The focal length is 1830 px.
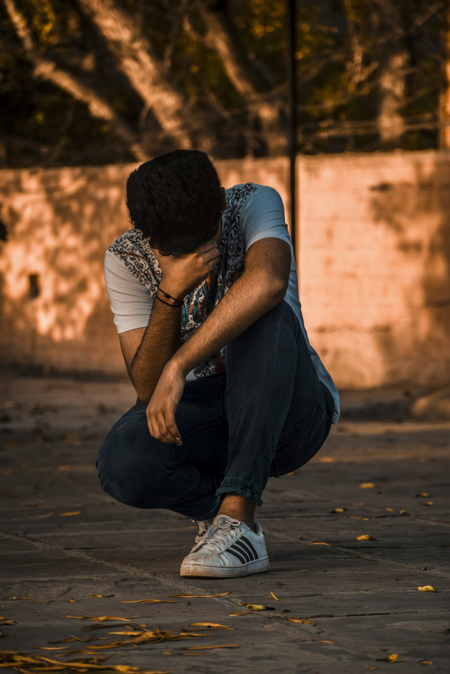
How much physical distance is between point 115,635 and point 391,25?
2078 cm

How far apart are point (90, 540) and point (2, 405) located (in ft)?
34.0

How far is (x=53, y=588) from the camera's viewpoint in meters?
4.95

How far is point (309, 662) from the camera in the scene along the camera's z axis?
3.69m

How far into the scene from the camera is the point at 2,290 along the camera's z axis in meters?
23.4

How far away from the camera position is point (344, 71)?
96.1 ft

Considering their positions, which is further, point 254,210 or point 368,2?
point 368,2

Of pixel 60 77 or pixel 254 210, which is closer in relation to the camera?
pixel 254 210

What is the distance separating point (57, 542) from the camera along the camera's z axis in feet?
20.6

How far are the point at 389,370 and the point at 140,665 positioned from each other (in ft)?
47.7

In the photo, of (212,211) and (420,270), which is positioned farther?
(420,270)

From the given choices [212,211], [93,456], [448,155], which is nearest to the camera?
[212,211]

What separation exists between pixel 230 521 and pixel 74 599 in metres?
0.63

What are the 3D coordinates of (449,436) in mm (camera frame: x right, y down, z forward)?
(1506, 672, 12278)

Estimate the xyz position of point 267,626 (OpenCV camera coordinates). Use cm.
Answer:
(10, 66, 418)

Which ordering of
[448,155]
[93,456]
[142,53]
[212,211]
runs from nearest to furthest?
1. [212,211]
2. [93,456]
3. [448,155]
4. [142,53]

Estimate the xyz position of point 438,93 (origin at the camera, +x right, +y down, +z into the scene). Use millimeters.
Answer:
(3262, -3722, 27878)

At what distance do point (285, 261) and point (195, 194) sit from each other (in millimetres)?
469

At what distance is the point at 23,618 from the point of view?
4.35 metres

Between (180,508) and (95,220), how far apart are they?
1643 centimetres

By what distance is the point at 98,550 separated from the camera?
19.6ft

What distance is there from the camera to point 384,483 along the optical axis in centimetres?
876

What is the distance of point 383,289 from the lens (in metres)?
18.1
